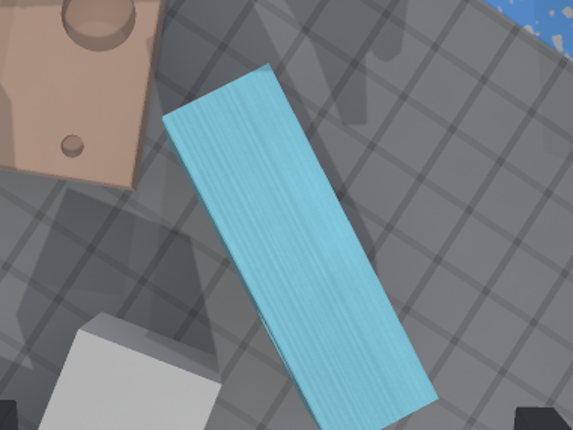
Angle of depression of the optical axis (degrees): 84 deg
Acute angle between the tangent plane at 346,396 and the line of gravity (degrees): 90 deg
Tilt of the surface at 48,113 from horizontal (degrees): 0 deg
